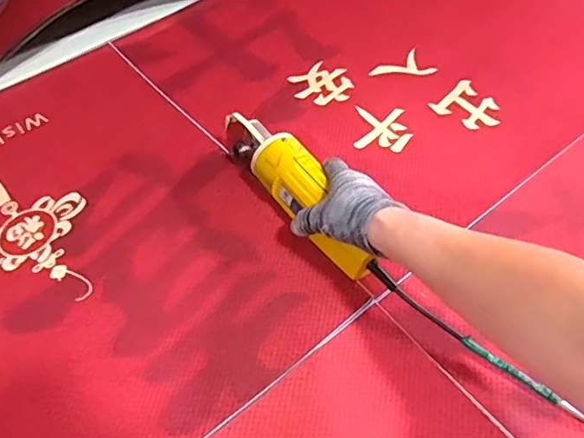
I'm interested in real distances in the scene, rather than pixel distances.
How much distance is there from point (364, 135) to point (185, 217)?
24.2cm

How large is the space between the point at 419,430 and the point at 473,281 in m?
0.166

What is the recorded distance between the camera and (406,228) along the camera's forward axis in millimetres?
399

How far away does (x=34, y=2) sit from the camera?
0.838 m

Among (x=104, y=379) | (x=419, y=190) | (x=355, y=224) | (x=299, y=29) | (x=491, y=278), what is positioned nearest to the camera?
(x=491, y=278)

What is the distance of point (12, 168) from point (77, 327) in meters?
0.257

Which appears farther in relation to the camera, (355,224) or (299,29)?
(299,29)

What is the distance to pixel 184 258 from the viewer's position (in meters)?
0.548

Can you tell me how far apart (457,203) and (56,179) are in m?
0.481

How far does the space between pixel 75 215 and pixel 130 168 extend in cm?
8.8

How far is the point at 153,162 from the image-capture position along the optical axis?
63.9 centimetres

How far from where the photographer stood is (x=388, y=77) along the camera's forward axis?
2.319 ft

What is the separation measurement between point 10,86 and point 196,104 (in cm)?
28.3

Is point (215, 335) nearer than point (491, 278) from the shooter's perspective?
No

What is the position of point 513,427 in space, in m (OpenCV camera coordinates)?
(0.191, 0.180, 0.431)

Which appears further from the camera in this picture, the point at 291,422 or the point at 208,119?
the point at 208,119

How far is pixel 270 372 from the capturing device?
474mm

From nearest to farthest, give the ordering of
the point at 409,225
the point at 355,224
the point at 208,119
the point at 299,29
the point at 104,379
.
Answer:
the point at 409,225 → the point at 355,224 → the point at 104,379 → the point at 208,119 → the point at 299,29

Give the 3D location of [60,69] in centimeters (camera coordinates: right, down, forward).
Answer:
(-34.1, -22.1, 77.0)

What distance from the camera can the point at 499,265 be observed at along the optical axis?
1.074 feet

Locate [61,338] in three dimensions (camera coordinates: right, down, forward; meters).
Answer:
(-0.230, 0.119, 0.513)

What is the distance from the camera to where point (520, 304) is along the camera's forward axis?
0.999 feet

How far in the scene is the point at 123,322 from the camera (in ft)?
1.687
